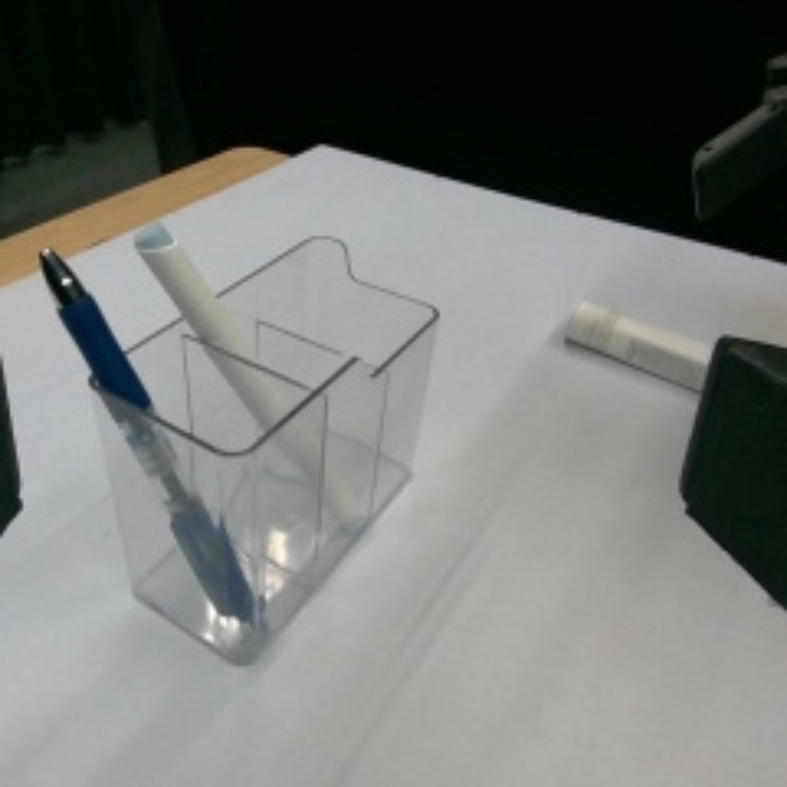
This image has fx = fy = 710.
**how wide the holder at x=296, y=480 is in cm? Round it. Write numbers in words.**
fifteen centimetres

